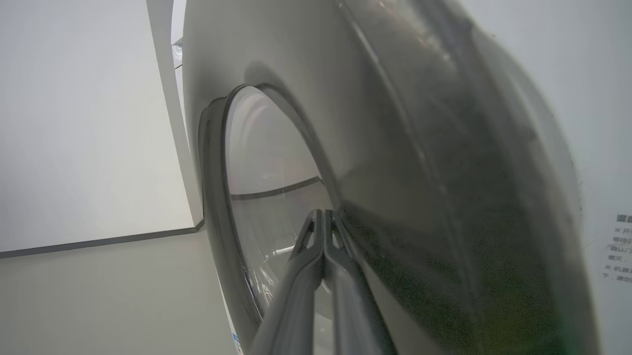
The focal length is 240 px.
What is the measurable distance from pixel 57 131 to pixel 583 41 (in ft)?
5.288

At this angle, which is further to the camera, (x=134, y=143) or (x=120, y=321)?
(x=134, y=143)

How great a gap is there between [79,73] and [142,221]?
73.8 centimetres

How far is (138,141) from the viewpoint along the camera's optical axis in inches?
44.88

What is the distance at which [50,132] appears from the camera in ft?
3.410

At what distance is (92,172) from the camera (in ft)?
3.728

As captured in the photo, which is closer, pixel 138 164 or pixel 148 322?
pixel 148 322

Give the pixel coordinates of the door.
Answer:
[419, 197]

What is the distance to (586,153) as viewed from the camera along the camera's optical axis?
0.121 metres

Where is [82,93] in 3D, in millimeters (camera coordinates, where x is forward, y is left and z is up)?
(1038, 1040, 367)

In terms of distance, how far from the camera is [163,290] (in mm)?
879

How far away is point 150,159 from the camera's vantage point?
3.830ft

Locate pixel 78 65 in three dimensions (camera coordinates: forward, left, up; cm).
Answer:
(100.0, 103.0, 48.1)

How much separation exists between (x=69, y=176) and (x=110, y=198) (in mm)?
200

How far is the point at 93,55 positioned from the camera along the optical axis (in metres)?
1.008

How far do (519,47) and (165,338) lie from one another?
3.021 feet

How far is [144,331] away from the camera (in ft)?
2.262

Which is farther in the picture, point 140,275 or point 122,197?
point 122,197
